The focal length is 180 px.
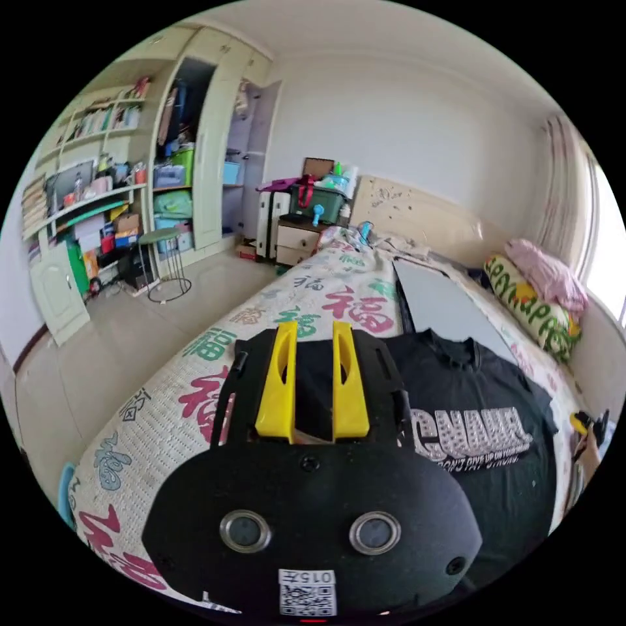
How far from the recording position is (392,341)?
0.43 m

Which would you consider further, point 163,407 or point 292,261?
point 292,261

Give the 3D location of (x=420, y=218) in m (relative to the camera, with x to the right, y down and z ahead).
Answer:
(1.067, -1.028, 1.522)

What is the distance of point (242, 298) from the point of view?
141.1cm

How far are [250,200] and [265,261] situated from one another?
41.01 inches

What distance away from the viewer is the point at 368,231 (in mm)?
1494

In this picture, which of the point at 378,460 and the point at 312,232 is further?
the point at 312,232

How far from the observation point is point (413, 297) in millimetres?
670

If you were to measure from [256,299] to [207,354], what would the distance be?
0.844 feet

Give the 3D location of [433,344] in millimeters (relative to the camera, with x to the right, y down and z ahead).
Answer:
(309, 68, 420)

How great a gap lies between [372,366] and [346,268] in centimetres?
83.3

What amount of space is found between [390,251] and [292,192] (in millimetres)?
1128

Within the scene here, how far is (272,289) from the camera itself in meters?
0.61

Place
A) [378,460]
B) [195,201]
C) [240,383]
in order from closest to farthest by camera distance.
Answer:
1. [378,460]
2. [240,383]
3. [195,201]

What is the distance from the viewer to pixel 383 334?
0.47 meters

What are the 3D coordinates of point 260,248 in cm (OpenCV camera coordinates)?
(-62.4, -78.6, 191.4)

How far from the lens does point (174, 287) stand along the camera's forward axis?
139.5cm

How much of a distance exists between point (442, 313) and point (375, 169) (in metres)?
1.78

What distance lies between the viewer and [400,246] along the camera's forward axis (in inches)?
54.93

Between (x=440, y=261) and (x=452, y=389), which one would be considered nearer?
(x=452, y=389)

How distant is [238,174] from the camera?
1.90 m

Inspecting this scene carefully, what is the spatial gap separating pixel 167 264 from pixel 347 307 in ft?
6.42

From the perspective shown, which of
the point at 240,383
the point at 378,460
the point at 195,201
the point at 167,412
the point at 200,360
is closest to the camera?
the point at 378,460
